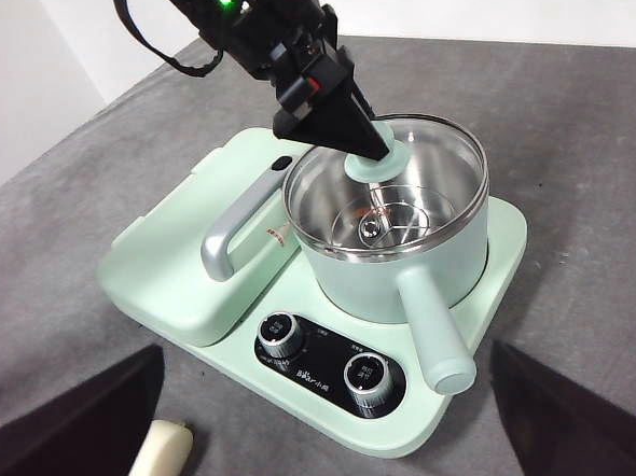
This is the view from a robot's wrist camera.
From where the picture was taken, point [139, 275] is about 450 mm away.
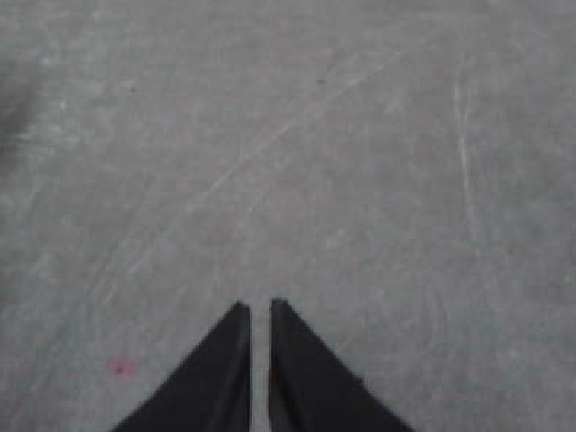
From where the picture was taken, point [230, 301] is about 278 mm away.
